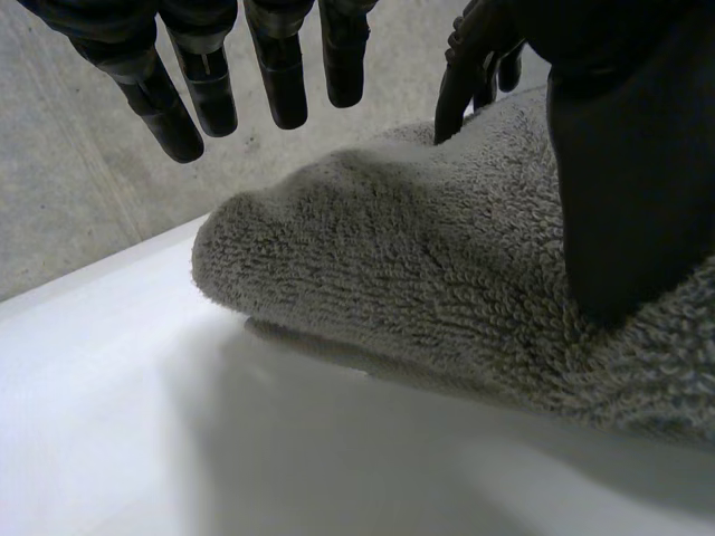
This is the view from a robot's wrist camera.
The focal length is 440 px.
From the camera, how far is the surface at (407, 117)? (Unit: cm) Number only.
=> 83.1
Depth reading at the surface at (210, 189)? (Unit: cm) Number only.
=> 65.1
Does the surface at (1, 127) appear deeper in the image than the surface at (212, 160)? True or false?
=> false
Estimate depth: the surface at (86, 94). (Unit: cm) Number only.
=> 54.9
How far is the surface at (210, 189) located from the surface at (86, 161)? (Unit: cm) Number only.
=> 16.0
